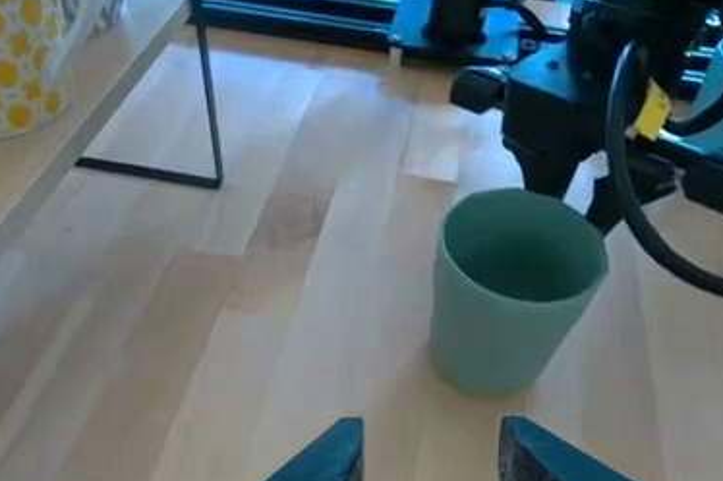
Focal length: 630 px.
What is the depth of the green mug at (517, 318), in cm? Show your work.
True size ≈ 11.8 cm
Opposite edges: (514, 391), (525, 190)
Size in pixels = √((525 − 514)² + (391 − 190)²) = 201 px
Depth = focal length × true size ÷ size in pixels = 630 × 11.8 ÷ 201 = 37.0 cm
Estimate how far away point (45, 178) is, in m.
0.27
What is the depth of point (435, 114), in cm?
57.5
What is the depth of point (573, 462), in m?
0.09
